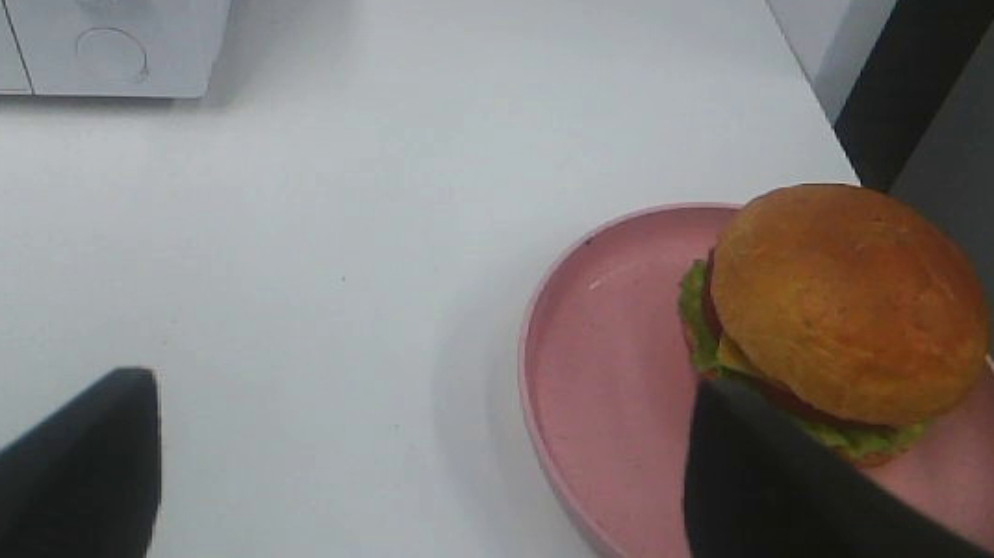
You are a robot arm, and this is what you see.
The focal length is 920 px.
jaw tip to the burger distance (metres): 0.243
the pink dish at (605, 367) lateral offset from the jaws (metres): right 0.080
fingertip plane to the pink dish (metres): 0.250
